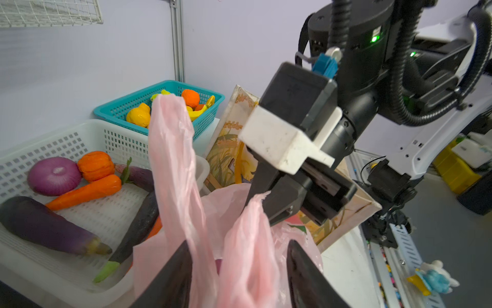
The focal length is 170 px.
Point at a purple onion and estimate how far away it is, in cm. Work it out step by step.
Pixel: (55, 175)
Edge pixels: (45, 159), (62, 194)
Size in the image = √((62 - 45)² + (194 - 159)²) = 39 px
True size ≈ 7.2 cm
Depth = focal length × true size / size in the image = 170 × 7.2 / 39 = 31.4 cm
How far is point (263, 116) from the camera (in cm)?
9.0
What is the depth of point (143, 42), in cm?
55.9
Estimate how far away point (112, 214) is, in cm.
36.0
